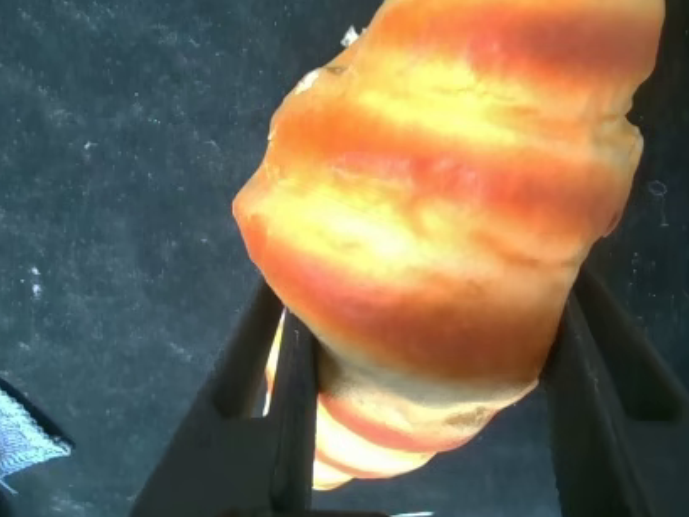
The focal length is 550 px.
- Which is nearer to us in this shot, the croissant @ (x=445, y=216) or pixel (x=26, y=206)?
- the croissant @ (x=445, y=216)
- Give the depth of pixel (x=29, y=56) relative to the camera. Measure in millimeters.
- 113 millimeters
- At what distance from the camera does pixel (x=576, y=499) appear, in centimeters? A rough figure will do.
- 10 centimeters
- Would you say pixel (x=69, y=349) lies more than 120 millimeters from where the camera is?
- yep
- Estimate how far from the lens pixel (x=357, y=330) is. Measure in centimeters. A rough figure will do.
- 10 centimeters
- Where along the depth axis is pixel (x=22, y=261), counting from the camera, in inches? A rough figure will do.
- 6 inches
